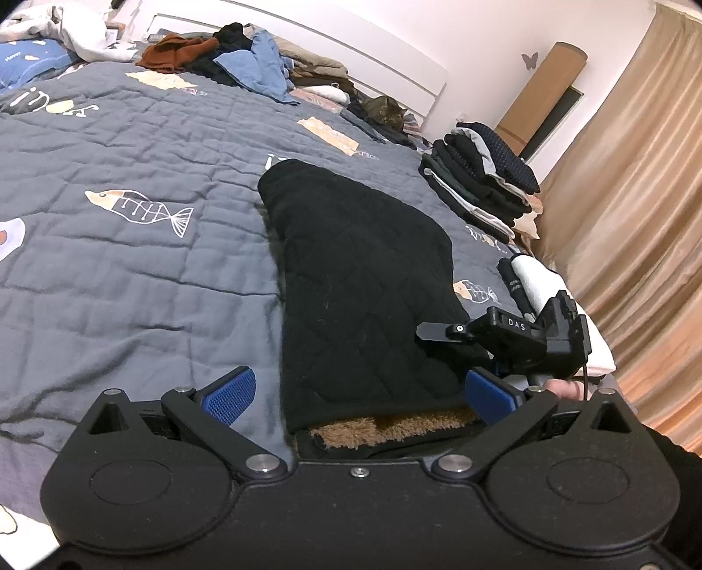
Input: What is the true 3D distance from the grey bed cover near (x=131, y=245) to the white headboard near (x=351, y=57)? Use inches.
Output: ~68.2 inches
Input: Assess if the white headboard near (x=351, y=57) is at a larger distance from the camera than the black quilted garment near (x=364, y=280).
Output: yep
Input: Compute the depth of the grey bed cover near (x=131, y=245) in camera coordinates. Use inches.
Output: ~10.3 inches
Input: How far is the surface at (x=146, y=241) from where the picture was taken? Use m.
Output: ~0.277 meters
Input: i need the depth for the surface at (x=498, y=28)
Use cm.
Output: ~149.2 centimeters
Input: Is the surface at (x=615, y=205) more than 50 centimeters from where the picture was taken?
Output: yep
